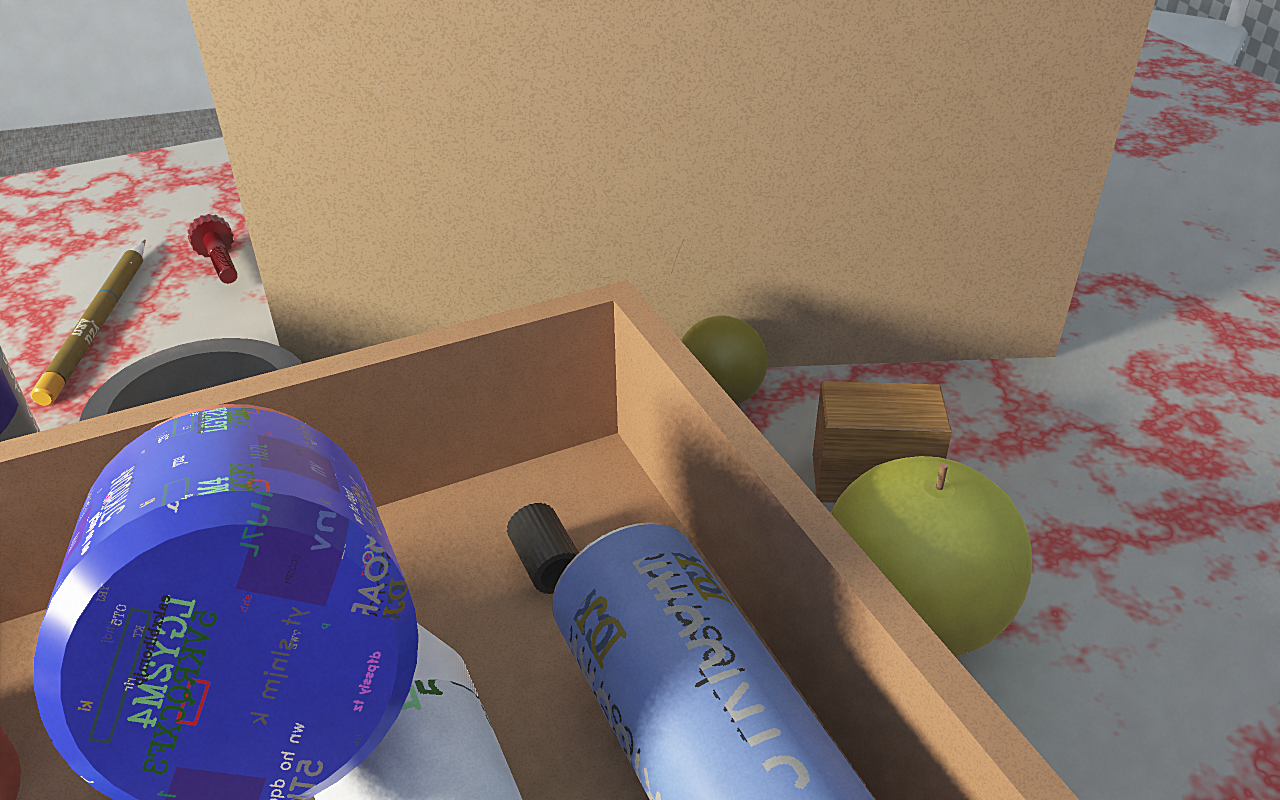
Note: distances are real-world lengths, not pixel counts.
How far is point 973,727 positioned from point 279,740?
0.580ft

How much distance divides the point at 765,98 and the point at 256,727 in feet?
1.031

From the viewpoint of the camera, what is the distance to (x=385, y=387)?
1.390 feet

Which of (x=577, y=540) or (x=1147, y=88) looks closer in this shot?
(x=577, y=540)

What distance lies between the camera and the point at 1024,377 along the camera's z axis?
0.527 meters

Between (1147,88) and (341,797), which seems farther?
(1147,88)

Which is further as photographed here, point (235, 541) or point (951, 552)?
point (951, 552)

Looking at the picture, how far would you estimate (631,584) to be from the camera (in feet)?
1.098

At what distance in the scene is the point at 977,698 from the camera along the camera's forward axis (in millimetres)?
292

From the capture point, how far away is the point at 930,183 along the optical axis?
476 mm

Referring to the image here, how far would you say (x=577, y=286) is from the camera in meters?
0.502

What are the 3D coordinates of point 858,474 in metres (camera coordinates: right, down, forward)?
(0.091, 0.031, 0.448)

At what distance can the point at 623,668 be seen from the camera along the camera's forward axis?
0.319m

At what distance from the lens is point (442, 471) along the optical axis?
46.1 cm

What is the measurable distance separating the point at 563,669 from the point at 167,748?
162mm

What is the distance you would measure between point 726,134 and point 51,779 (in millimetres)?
347

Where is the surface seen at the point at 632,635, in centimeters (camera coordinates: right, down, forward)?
(-0.2, 7.0, 32.3)

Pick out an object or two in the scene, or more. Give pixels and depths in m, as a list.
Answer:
- pen [87,327]: 0.554 m
- jar [225,616]: 0.249 m
